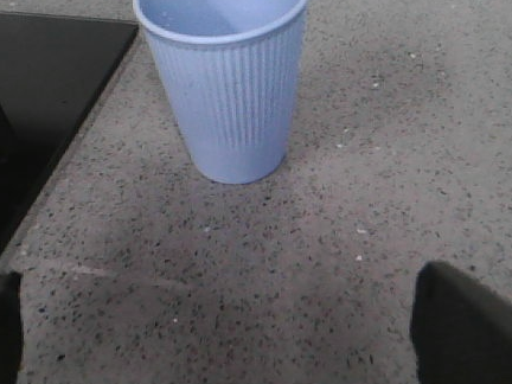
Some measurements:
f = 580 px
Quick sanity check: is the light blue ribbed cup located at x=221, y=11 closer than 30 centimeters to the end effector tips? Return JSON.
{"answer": true}
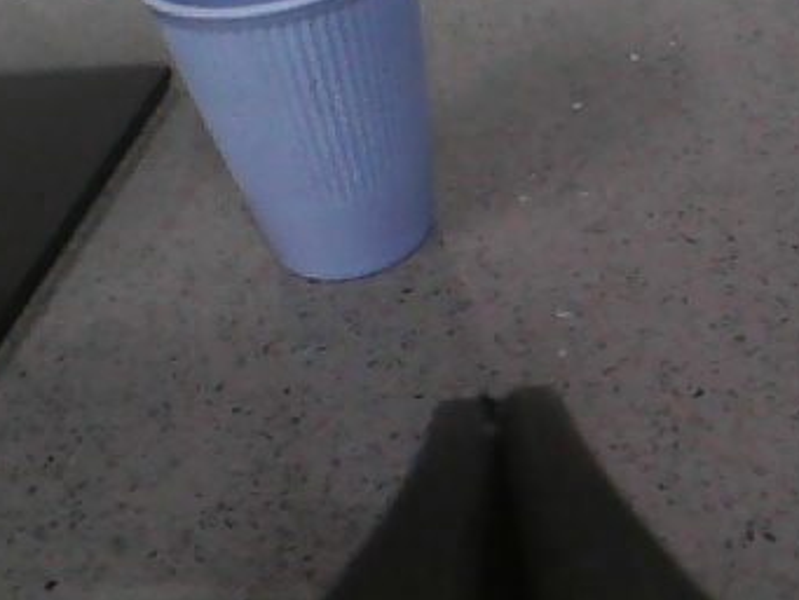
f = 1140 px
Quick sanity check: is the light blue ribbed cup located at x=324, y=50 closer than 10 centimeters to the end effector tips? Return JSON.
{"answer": false}
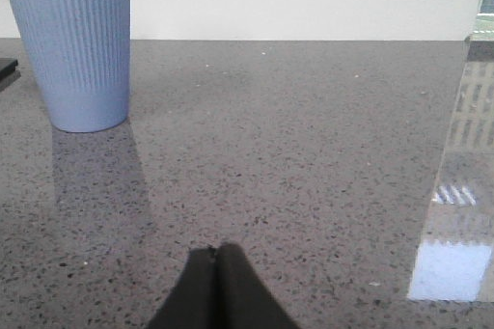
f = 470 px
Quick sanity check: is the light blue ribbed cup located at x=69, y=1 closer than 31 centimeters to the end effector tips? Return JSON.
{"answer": true}
